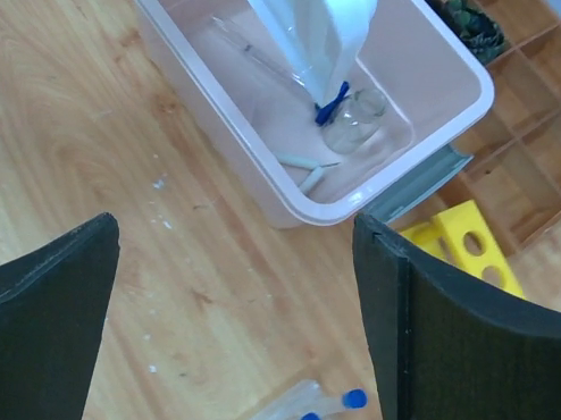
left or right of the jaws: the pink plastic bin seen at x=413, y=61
right
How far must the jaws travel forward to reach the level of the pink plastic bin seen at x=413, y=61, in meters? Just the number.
0.288
